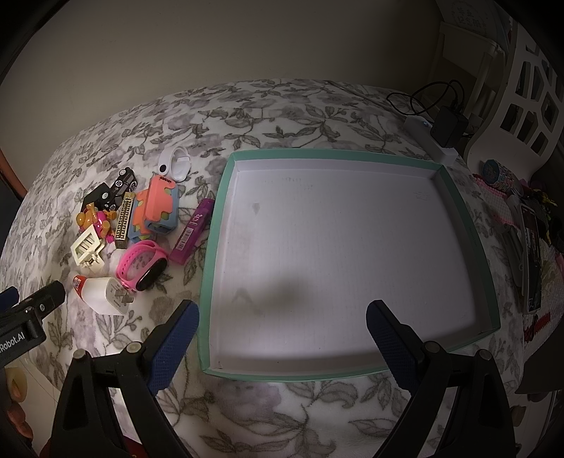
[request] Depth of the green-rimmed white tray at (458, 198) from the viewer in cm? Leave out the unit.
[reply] 21
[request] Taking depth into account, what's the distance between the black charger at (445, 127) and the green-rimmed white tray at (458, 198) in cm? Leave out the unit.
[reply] 13
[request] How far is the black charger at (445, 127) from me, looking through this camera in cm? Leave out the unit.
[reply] 23
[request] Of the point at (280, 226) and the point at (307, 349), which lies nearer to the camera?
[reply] point at (307, 349)
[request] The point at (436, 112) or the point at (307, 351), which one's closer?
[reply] point at (307, 351)
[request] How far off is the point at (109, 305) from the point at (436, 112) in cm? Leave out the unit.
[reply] 73
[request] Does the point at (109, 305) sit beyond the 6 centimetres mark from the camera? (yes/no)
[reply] Yes.
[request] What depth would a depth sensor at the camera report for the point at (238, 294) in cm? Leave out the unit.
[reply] 19
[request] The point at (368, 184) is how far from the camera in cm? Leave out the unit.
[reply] 24
